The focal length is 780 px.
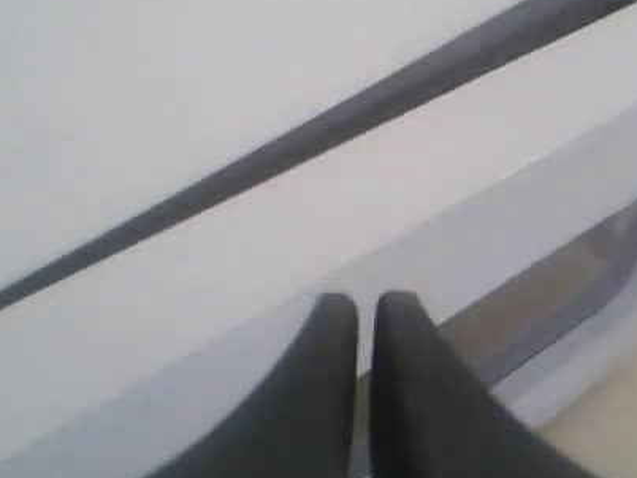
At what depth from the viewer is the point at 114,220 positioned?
0.161 metres

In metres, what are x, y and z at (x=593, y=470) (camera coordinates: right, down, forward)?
(0.131, 0.110, 0.375)

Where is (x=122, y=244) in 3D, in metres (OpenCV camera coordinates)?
(-0.038, 0.001, 0.159)

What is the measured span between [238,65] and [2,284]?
7.2 centimetres

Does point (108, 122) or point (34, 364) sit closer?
point (34, 364)

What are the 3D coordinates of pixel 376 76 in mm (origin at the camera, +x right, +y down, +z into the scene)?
(14, -39, 182)

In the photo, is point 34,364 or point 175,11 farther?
point 175,11

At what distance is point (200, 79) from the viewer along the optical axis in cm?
18.4

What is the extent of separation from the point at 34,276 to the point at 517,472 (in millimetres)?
111

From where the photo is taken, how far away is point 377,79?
18.2cm

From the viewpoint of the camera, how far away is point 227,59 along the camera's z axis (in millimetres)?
188

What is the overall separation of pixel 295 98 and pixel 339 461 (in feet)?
0.386

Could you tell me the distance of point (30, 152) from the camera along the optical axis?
0.173 metres

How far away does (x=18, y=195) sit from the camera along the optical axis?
166 mm

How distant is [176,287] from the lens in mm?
132

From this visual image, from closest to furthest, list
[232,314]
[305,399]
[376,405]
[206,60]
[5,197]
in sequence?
[305,399] → [376,405] → [232,314] → [5,197] → [206,60]

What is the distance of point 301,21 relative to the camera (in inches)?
7.68

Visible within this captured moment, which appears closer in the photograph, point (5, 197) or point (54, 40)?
point (5, 197)

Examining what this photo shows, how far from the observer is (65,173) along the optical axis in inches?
6.65

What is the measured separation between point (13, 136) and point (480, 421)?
0.133 m

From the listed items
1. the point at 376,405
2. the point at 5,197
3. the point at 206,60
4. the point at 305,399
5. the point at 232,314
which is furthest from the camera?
the point at 206,60

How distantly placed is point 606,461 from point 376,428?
1.027 feet

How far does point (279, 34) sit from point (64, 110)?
0.176 ft
